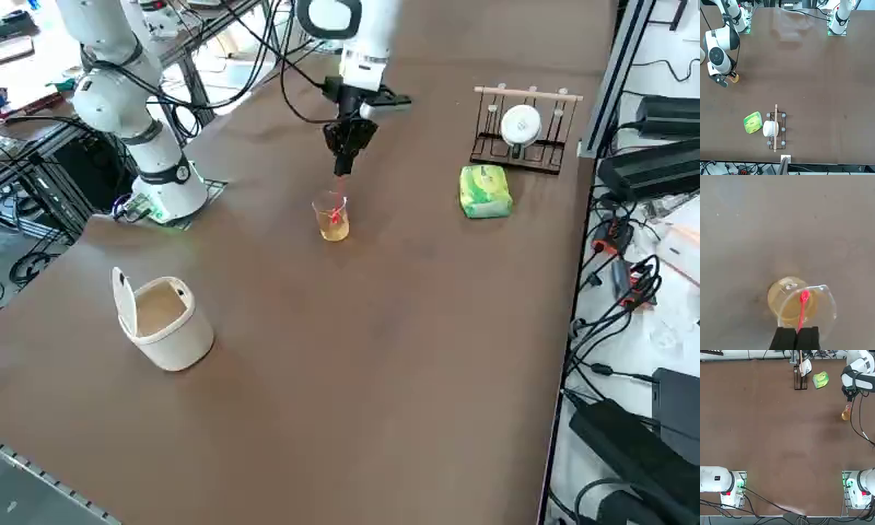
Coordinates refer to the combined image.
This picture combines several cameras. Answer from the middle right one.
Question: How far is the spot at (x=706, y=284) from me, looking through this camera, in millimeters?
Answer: 304

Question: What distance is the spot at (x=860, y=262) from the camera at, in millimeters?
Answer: 364

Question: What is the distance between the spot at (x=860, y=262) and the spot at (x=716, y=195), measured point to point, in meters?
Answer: 0.256

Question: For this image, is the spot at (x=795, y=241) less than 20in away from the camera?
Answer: yep

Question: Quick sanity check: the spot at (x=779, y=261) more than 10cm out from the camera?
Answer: yep

